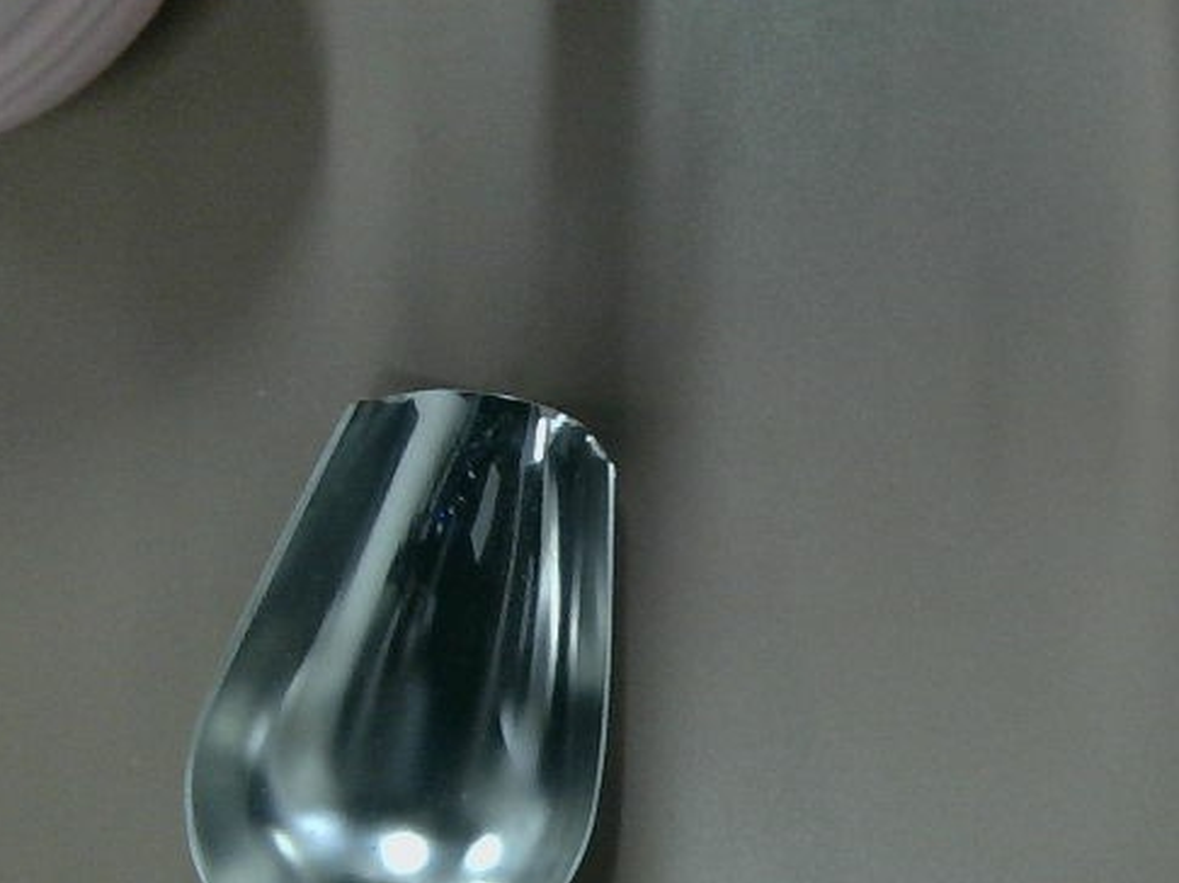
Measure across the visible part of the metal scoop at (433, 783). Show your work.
True size ≈ 9.8 cm
Edges: (196, 744), (598, 811)
Size in the image = √((598 - 196)² + (811 - 744)²) = 408 px
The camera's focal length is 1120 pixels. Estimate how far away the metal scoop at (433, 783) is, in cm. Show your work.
Distance from the camera = focal length × true size / size in the image = 1120 × 9.8 / 408 = 26.9 cm
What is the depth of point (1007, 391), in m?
0.30
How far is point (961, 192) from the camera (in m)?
0.29
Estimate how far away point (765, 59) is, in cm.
29.4
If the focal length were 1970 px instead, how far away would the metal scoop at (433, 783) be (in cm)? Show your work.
Distance from the camera = focal length × true size / size in the image = 1970 × 9.8 / 408 = 47.3 cm
